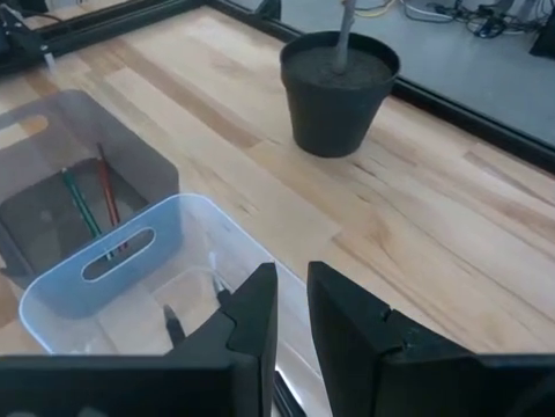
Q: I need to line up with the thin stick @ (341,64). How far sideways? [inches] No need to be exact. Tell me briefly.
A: Around 3 inches to the right.
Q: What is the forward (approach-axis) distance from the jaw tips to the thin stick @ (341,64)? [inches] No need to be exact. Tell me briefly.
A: About 12 inches.
